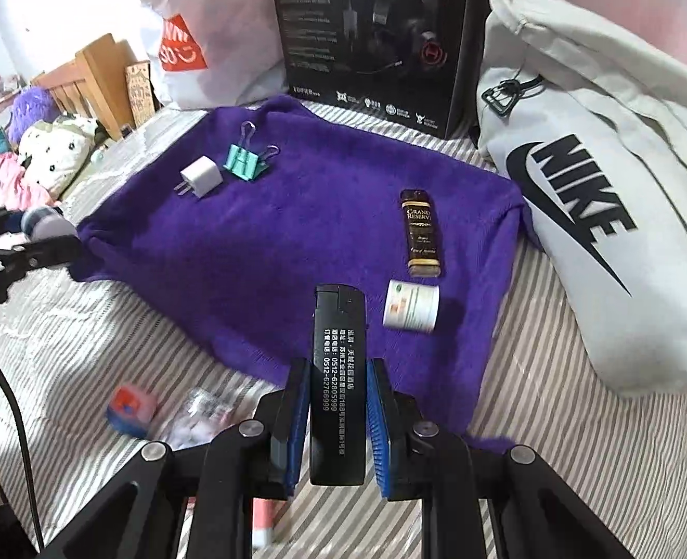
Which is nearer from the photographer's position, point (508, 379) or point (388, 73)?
point (508, 379)

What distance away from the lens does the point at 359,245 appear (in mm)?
241

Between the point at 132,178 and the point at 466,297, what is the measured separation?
0.324 metres

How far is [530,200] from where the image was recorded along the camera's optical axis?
21.4 centimetres

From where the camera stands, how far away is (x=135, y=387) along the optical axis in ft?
0.587

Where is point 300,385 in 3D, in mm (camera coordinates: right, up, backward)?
(-14, -35, -100)

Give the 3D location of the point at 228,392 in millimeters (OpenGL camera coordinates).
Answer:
(-76, -75, -193)

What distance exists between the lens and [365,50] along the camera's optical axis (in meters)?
0.267

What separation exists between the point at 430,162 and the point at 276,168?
5.65 inches

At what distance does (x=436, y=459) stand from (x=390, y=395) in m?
0.031

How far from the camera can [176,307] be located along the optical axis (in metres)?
0.186

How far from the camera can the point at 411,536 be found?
0.465ft

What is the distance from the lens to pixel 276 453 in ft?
0.230

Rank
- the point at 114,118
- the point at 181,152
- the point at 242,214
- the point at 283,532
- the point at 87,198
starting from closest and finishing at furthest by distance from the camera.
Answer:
1. the point at 283,532
2. the point at 242,214
3. the point at 181,152
4. the point at 87,198
5. the point at 114,118

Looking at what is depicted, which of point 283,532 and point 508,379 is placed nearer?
point 283,532

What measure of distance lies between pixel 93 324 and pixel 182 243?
0.117m

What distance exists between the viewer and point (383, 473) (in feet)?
0.228
